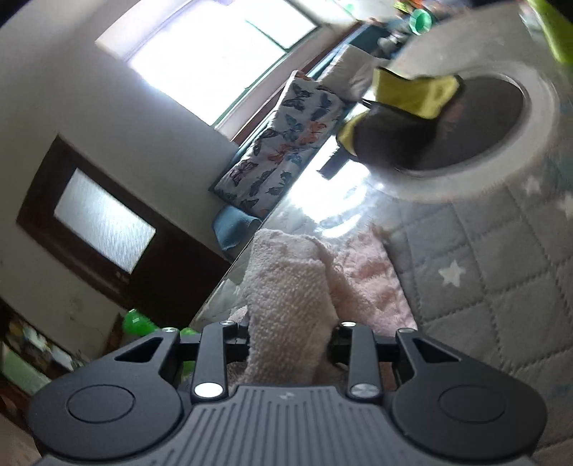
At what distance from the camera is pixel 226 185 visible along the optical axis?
1.835m

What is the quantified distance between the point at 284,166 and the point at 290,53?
1.714 metres

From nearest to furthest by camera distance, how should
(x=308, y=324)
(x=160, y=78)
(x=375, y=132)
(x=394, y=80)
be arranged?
(x=308, y=324), (x=375, y=132), (x=394, y=80), (x=160, y=78)

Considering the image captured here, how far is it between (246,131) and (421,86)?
6.571 ft

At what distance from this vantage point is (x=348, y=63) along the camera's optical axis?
1741mm

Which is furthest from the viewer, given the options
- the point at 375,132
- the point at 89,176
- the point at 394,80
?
the point at 89,176

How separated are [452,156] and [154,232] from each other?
2.242m

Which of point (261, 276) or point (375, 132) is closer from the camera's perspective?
point (261, 276)

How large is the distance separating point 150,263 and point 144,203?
0.560 meters

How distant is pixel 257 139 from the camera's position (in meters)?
1.793

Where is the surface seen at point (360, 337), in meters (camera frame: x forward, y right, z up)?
(0.084, 0.025, -0.030)

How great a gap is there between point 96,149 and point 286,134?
1.487m

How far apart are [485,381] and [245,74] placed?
10.263ft

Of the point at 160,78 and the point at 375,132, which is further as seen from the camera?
the point at 160,78

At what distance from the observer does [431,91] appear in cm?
34.8

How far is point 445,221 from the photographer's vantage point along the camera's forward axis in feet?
0.699

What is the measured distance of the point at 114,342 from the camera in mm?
1788

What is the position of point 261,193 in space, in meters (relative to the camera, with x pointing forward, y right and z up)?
(1.749, -0.161, 0.374)

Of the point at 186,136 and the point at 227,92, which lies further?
the point at 227,92

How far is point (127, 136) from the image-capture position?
1633 millimetres

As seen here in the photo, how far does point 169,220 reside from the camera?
6.322ft

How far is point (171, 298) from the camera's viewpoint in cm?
224.7

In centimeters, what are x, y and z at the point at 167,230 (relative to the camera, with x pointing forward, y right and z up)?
(201.9, -96.2, 15.1)
